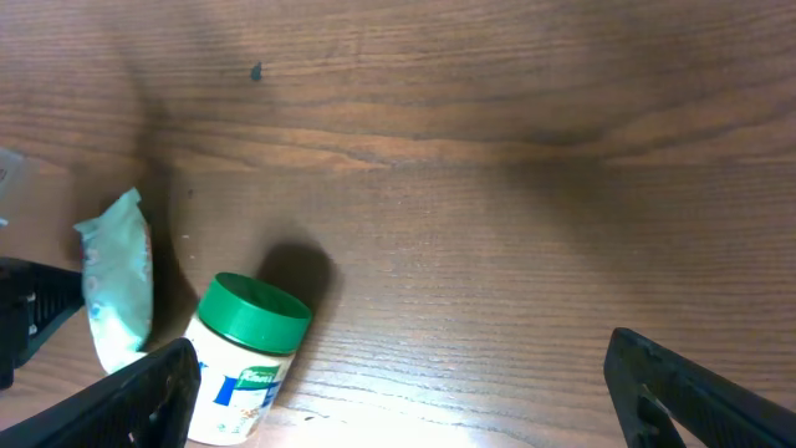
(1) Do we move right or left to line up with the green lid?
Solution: left
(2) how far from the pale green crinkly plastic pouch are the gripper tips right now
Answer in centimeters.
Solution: 27.6
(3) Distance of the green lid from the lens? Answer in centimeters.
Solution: 22.6
